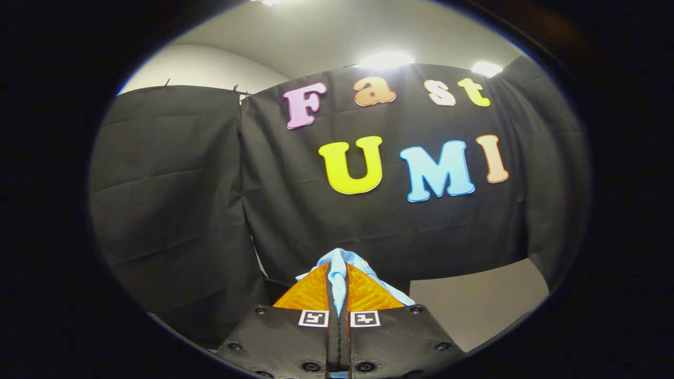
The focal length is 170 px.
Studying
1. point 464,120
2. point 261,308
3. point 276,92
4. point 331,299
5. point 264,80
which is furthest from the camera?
point 264,80

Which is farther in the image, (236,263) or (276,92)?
(276,92)

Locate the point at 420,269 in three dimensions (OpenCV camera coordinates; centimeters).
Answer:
(43.6, 45.8, 80.1)

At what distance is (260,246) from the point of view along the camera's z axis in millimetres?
854

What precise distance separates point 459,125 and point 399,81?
45.1 cm

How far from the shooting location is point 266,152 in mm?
872

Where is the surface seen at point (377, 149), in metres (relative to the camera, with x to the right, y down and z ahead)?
(0.182, -0.272, 0.828)

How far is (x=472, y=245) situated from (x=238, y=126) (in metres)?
1.586

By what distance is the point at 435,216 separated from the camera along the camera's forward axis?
0.770 m

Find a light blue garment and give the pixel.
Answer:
(337, 261)

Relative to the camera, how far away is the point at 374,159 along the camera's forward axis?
2.742 feet

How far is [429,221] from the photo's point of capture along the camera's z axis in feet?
2.557

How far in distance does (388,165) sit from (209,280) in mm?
1134

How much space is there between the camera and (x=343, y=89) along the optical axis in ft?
2.701

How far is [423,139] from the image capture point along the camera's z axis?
759mm

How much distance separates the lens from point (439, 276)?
0.770m

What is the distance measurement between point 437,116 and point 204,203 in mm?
1287
